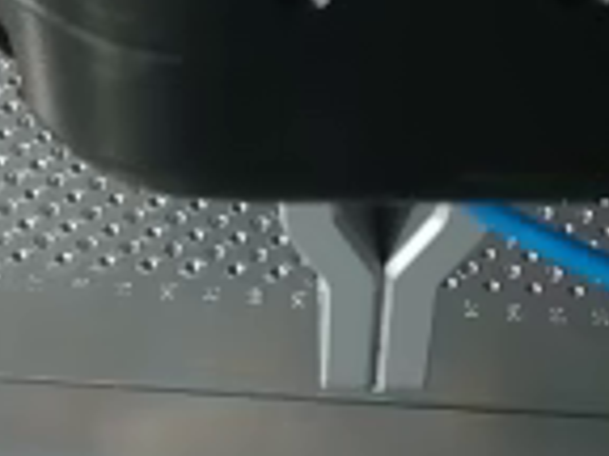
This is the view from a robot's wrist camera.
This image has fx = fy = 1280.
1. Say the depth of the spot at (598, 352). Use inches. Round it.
The spot at (598, 352) sits about 23 in away.
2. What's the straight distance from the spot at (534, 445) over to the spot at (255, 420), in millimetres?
Estimated: 119 mm.
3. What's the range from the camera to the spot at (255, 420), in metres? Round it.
It's about 0.54 m away.
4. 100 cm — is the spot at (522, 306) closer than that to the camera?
yep
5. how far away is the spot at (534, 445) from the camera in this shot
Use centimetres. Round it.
Roughly 54 cm from the viewpoint.
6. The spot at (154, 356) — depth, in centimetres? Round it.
56 cm from the camera.
